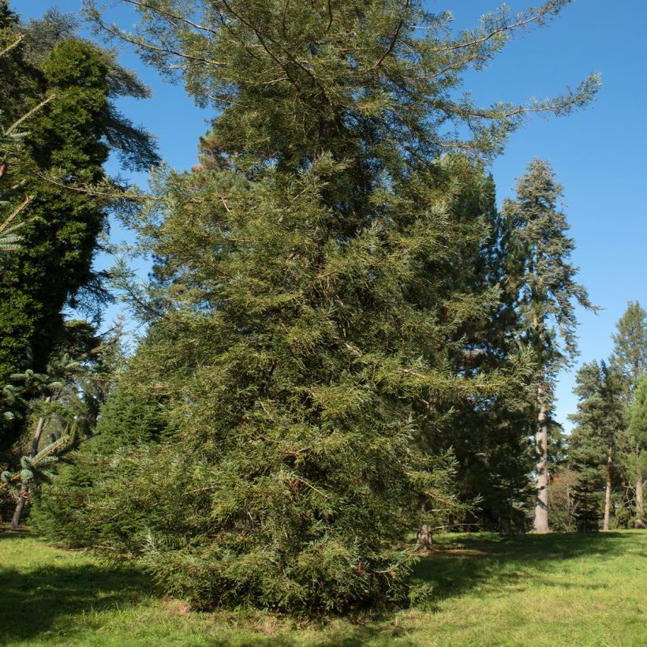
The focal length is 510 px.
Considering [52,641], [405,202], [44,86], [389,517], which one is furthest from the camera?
[44,86]

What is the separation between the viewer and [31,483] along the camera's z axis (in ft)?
13.5

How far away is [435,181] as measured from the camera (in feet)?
28.7

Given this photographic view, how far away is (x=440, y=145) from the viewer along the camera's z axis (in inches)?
362

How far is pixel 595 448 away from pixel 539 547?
22.2 metres

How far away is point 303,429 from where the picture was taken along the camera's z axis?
233 inches

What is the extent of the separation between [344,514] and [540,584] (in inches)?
189

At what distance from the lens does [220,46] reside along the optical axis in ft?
25.8

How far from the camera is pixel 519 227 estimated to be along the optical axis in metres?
26.4

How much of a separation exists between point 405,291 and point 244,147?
3.76 metres

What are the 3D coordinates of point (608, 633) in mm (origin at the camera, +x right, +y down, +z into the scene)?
(3121, 3389, 5586)

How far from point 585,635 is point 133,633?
16.0 feet

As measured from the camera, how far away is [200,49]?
8312 millimetres

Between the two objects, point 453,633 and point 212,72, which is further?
point 212,72

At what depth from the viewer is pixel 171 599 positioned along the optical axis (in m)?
7.04

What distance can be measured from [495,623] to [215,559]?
3430 millimetres

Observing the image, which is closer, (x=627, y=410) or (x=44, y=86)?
(x=44, y=86)

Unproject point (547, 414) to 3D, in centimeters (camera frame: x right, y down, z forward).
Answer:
(993, 404, 2266)

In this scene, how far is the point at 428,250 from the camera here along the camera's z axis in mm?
7473

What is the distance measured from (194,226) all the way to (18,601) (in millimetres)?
5498

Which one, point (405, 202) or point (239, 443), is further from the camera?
point (405, 202)

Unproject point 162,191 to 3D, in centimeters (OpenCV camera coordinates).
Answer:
(-238, -195, 753)

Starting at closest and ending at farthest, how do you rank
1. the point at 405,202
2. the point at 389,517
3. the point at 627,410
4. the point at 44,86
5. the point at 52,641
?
the point at 52,641 → the point at 389,517 → the point at 405,202 → the point at 44,86 → the point at 627,410
